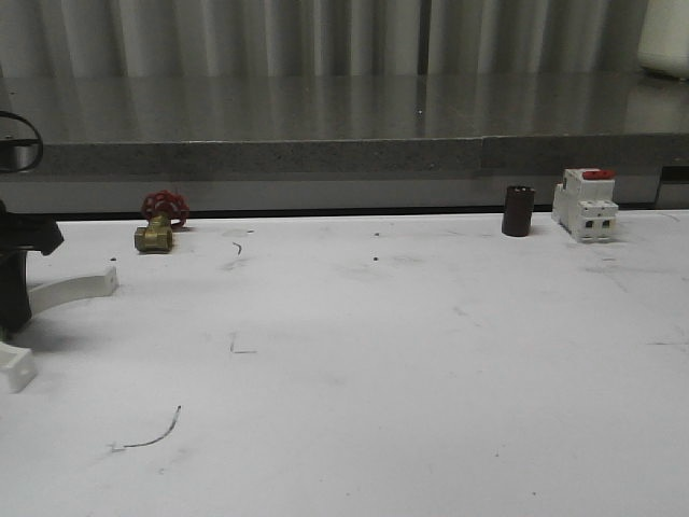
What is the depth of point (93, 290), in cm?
47.2
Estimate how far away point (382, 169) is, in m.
0.63
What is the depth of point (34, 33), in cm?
121.1
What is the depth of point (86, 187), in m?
0.65
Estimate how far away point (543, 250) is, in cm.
56.3
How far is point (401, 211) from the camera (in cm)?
66.7
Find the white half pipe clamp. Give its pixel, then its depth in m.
(42, 297), 0.449 m
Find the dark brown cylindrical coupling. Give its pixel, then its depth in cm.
(517, 219), 57.9 cm
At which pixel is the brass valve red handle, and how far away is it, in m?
(164, 210), 0.599 m
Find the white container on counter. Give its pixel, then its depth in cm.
(663, 43), 101.2 cm
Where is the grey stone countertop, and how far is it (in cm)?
(89, 126), 126.3 cm
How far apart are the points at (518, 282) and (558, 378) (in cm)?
14.2
